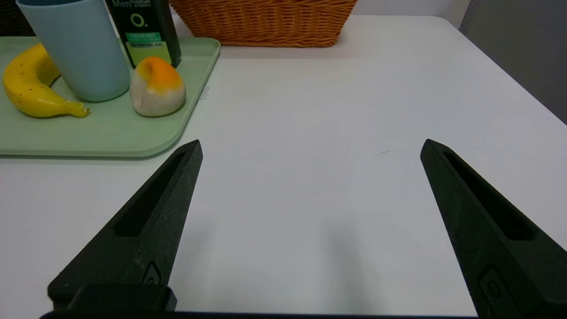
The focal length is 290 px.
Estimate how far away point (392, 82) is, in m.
0.37
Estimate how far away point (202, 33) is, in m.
0.45
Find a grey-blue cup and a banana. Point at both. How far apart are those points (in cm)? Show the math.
Grey-blue cup: pixel (69, 22), depth ≈ 26.9 cm
Banana: pixel (32, 72), depth ≈ 31.9 cm
Difference in the image plane ≈ 8.5 cm
Depth difference = 31.9 - 26.9 = 5.0 cm
Distance = √(difference in the image plane² + depth difference²) = √(8.5² + 5.0²) = 9.9 cm
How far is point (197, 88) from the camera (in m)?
0.36
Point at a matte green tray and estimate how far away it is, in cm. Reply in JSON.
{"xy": [115, 133], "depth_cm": 29.2}
